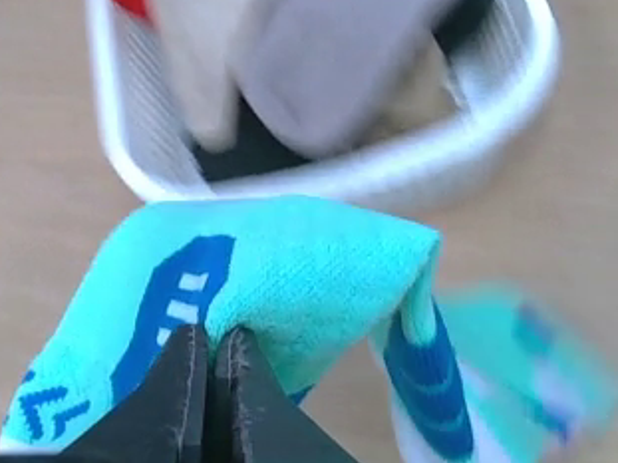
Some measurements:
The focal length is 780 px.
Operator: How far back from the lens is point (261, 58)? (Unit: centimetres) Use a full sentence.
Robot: Measured from the camera, point (261, 58) is 43.4cm away.
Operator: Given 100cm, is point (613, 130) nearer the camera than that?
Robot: Yep.
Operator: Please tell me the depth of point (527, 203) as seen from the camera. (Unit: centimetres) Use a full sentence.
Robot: Relative to the camera, point (527, 203) sits at a depth of 44.8cm.
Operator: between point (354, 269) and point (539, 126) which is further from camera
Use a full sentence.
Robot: Depth comparison of point (354, 269) and point (539, 126): the farther is point (539, 126).
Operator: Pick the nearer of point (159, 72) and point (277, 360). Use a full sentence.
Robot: Out of point (159, 72) and point (277, 360), closest to the camera is point (277, 360).
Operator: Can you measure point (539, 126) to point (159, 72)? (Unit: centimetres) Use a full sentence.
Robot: Measured point to point, point (539, 126) and point (159, 72) are 23.3cm apart.
